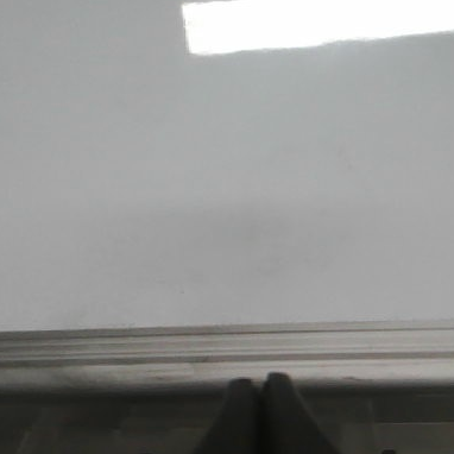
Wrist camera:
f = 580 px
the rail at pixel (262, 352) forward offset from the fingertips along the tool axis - 6cm
